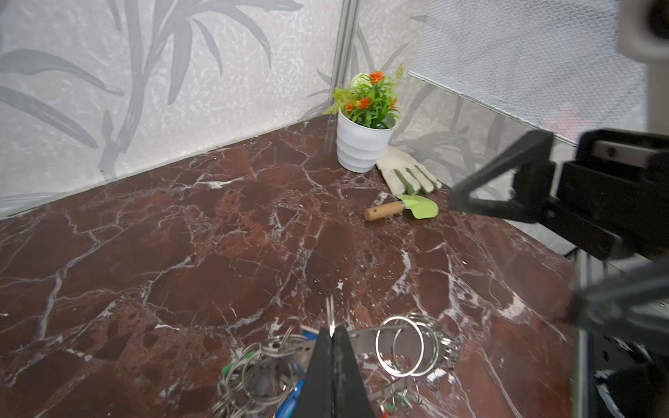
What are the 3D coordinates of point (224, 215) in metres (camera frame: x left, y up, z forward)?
(0.188, -0.012, 0.404)

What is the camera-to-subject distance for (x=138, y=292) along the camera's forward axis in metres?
0.298

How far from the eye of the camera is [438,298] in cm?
37.2

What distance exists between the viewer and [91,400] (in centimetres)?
22.6

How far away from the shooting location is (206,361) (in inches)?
10.34

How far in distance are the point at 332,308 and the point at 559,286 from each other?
1.426ft

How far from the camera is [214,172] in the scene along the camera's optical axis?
0.471 m

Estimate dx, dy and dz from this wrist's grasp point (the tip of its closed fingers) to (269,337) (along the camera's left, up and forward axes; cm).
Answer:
(7.8, -9.9, 19.7)

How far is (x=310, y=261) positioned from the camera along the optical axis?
375 millimetres

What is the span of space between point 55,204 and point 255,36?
45.0 cm

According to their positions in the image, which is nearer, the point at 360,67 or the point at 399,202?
the point at 399,202

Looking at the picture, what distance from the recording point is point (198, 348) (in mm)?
269

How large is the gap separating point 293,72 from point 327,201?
0.367 meters

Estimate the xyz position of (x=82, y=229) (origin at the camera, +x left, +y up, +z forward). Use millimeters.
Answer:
(364, -28, 341)

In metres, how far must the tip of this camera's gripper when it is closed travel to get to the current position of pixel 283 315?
0.241

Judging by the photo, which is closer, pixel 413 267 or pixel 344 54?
pixel 413 267

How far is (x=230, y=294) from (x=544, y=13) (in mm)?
651

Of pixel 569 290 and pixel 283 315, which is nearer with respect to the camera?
pixel 283 315

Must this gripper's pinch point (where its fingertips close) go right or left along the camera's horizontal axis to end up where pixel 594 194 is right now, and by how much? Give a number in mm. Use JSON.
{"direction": "right", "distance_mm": 174}

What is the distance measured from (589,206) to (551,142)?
4.7cm

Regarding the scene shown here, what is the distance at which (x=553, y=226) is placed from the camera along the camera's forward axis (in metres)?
0.176

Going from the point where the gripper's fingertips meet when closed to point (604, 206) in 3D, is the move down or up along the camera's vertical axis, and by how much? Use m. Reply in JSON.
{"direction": "up", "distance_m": 0.052}

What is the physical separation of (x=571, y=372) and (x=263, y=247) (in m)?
0.477

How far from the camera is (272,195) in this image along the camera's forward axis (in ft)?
1.501

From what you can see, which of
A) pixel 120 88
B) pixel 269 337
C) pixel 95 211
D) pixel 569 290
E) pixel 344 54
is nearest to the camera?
pixel 269 337

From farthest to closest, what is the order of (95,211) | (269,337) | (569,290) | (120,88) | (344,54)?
(344,54) > (569,290) > (120,88) > (95,211) > (269,337)

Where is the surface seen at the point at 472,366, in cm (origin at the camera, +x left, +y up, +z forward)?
(-18.5, -19.6, 31.1)
